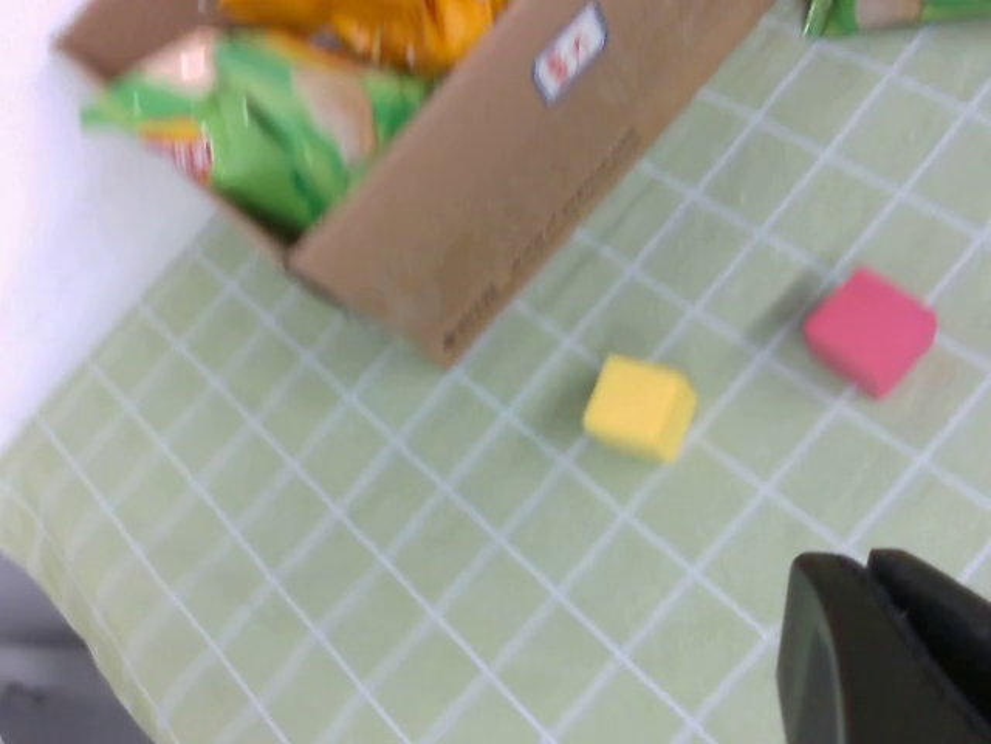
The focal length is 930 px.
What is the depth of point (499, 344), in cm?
49.3
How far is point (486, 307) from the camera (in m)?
0.478
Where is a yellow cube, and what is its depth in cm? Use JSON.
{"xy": [641, 406], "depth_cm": 41.5}
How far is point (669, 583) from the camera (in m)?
0.421
